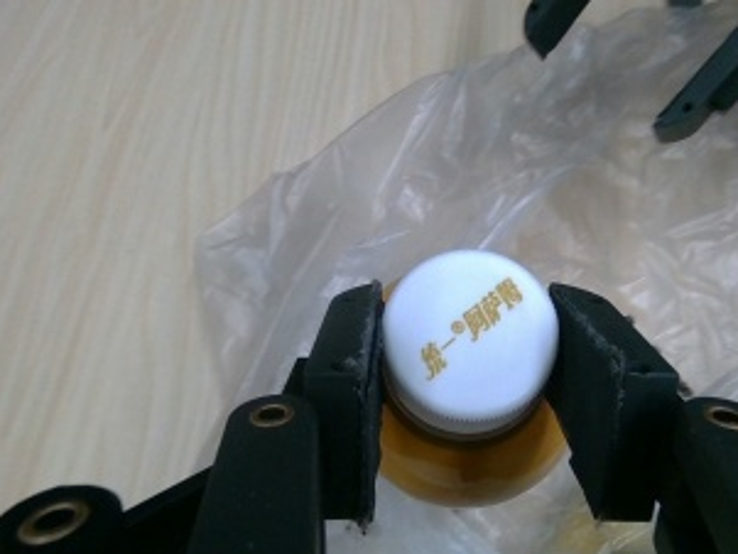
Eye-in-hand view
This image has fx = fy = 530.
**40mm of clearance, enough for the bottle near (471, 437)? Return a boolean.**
True

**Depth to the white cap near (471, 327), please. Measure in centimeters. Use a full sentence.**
The white cap near (471, 327) appears at a camera distance of 9.2cm.

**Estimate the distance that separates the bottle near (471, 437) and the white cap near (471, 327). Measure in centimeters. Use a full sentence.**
The straight-line distance between the bottle near (471, 437) and the white cap near (471, 327) is 2.1cm.

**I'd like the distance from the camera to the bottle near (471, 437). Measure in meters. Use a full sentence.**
The range from the camera to the bottle near (471, 437) is 0.096m.

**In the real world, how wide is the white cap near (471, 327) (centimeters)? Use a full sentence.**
The width across the white cap near (471, 327) works out to 2.9cm.

